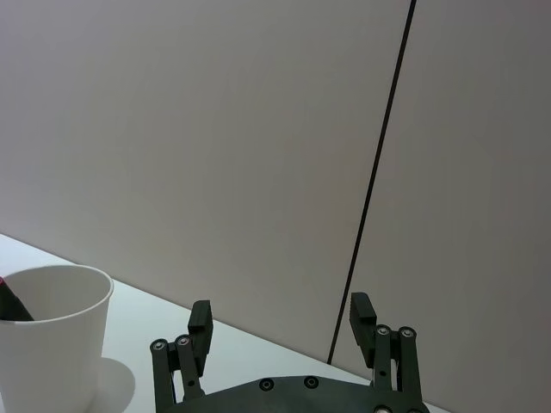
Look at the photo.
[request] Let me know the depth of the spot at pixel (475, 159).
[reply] 295 millimetres.
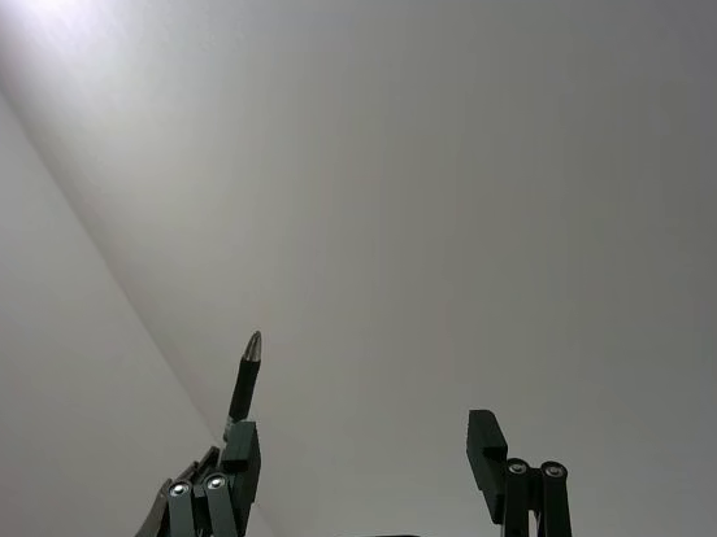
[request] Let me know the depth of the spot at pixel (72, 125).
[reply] 782 millimetres.
